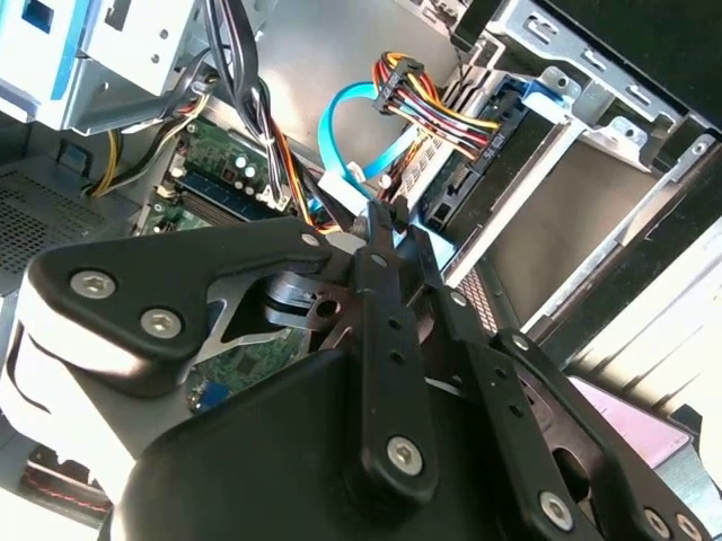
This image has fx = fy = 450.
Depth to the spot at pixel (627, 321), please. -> 39.6 centimeters
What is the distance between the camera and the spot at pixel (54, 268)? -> 7.0 centimeters
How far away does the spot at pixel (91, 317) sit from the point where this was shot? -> 6.5 centimeters
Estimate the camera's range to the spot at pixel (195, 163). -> 34.3 centimeters
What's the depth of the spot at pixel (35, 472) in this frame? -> 29.4 centimeters
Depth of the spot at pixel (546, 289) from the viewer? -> 25.7 centimeters
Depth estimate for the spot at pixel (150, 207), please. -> 37.0 centimeters
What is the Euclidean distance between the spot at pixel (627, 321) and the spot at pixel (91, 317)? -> 43.5 centimeters
